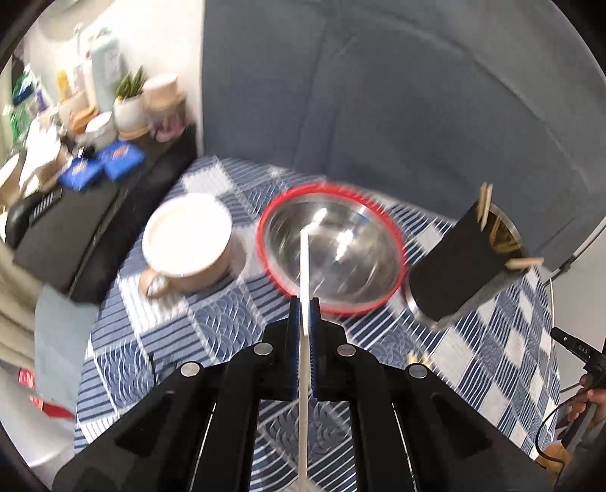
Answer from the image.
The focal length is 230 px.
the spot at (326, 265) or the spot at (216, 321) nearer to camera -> the spot at (216, 321)
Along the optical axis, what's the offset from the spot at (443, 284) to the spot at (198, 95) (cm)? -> 6.8 centimeters
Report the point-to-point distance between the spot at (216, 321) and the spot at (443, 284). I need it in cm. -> 26.5 centimeters
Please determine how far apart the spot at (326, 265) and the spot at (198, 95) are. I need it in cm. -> 34.6 centimeters
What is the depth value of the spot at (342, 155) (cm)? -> 36.8 centimeters
